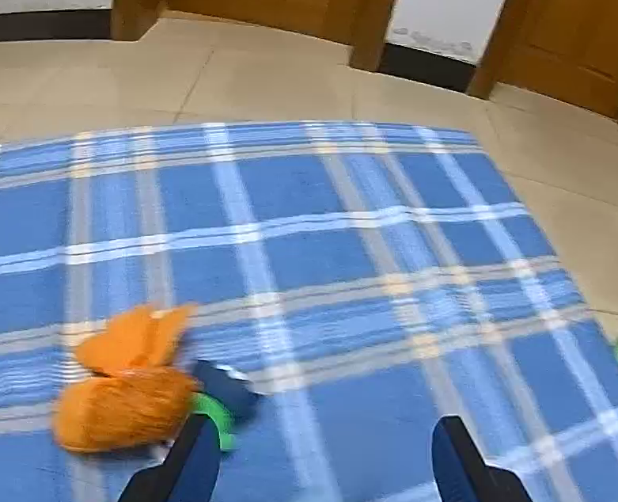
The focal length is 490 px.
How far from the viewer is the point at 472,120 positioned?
5.179 ft

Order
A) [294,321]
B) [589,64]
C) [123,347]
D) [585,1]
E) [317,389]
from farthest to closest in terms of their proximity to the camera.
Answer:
[589,64], [585,1], [294,321], [317,389], [123,347]

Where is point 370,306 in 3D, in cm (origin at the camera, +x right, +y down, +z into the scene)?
(3.0, 2.7, 23.1)

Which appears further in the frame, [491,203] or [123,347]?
[491,203]

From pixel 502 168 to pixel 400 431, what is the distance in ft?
4.543

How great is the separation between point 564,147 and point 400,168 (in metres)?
1.617

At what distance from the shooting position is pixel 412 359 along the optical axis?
0.699 feet

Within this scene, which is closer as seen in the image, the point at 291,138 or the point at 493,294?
the point at 493,294

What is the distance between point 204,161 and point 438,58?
1585 mm

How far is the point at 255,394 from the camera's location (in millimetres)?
175

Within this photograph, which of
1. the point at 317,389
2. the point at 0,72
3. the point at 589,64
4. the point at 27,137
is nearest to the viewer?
the point at 317,389

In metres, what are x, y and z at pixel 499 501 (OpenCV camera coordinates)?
(0.035, 0.045, 0.076)

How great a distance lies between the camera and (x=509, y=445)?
0.188 m

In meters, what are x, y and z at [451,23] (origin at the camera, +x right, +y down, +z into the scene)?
(0.487, -0.814, 1.535)

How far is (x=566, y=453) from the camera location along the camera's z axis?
18.8 centimetres

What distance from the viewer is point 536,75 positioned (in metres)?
1.863

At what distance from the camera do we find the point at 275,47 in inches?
66.99

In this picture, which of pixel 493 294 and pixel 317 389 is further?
pixel 493 294

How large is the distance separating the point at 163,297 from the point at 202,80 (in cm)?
139.8

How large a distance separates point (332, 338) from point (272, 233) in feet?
0.226

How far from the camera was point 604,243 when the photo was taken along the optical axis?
1269mm

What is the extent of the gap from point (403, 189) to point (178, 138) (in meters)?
0.147

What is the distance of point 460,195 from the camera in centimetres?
30.7
